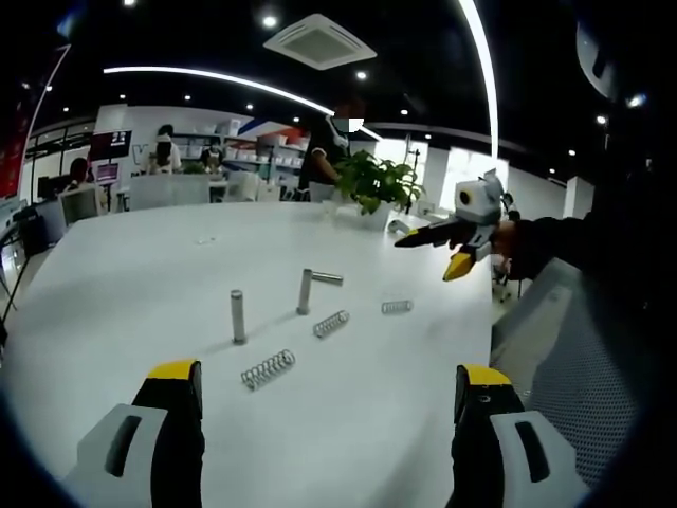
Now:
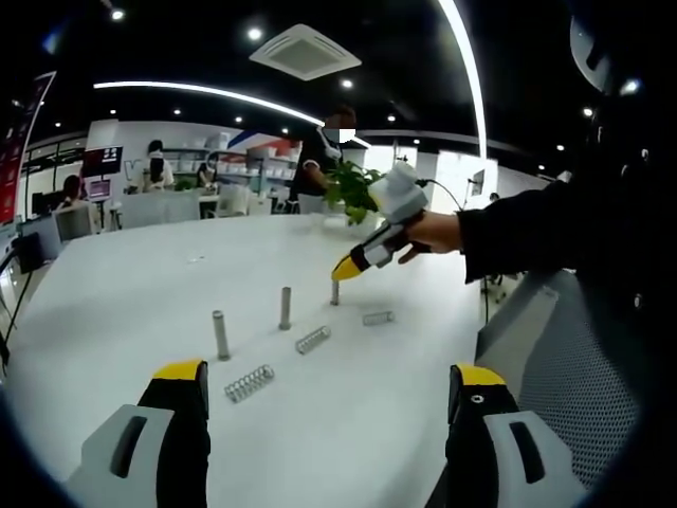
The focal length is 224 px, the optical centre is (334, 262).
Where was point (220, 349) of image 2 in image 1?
[236, 333]
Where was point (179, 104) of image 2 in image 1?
[190, 90]
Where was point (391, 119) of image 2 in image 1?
[404, 112]
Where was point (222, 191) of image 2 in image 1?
[231, 177]
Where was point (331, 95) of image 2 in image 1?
[344, 86]
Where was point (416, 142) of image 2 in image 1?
[427, 137]
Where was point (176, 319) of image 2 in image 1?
[186, 300]
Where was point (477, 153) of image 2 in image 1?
[489, 153]
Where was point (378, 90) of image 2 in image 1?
[392, 83]
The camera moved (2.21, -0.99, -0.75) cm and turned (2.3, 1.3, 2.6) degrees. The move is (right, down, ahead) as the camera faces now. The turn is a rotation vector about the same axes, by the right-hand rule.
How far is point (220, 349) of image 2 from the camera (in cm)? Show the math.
Match in image 1: (236, 333)
Lens distortion: too large to triangulate
Depth by eye: about 20.3 cm
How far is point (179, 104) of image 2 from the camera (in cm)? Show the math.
Match in image 1: (190, 90)
Lens distortion: too large to triangulate
Depth by eye: about 283.3 cm
